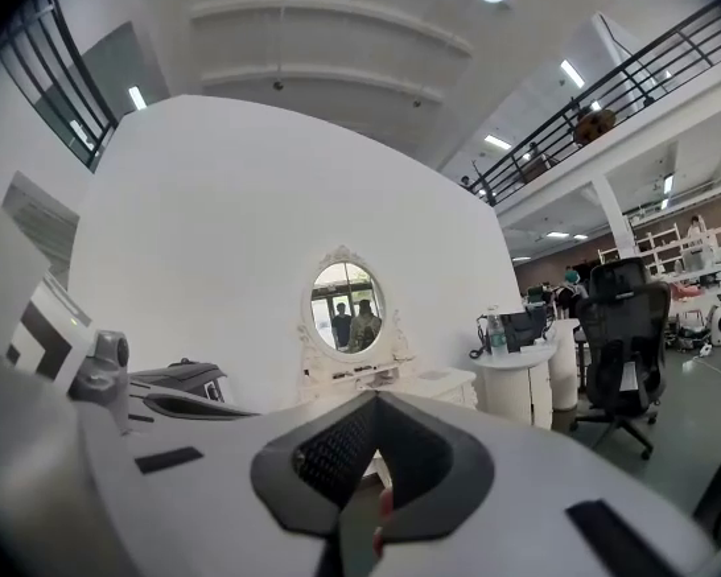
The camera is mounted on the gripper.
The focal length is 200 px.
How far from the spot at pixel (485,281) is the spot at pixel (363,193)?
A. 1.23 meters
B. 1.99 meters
A
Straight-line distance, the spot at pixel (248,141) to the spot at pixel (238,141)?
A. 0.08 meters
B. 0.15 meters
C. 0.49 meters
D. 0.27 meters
A
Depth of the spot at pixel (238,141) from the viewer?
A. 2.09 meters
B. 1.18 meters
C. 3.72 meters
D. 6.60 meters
B
